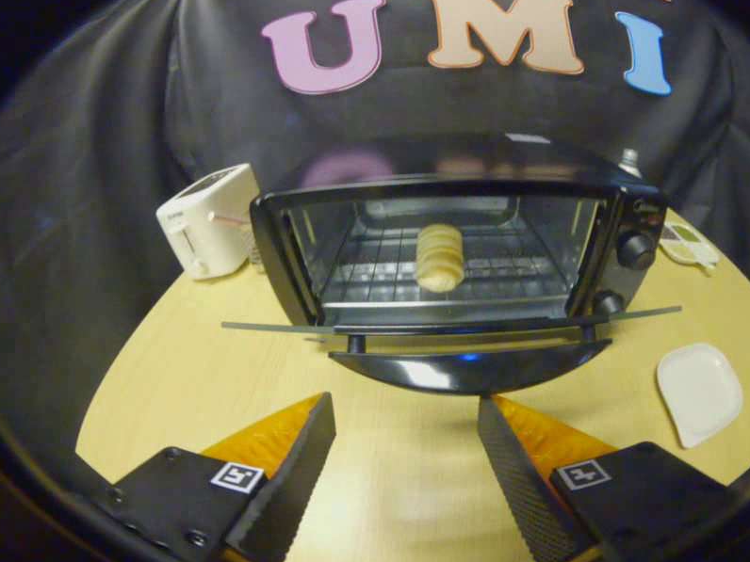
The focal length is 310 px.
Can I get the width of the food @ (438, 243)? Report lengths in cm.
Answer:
4.2 centimeters
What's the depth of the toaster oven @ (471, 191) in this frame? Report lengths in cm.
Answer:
19.1 centimeters
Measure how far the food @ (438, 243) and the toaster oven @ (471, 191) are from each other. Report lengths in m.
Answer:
0.101 meters
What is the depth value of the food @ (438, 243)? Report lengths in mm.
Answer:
287 millimeters
